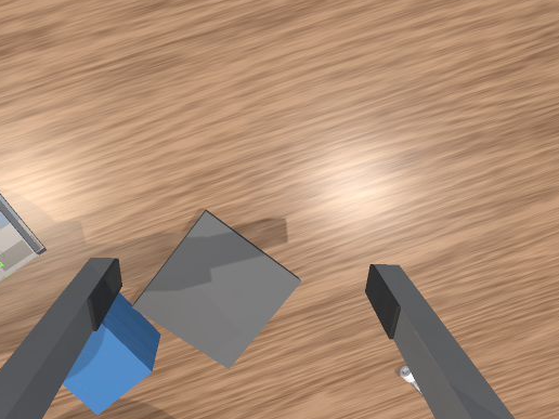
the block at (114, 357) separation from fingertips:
8.5 cm
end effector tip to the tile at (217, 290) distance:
6.2 cm
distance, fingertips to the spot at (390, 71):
14.7 cm
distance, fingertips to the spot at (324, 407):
15.1 cm
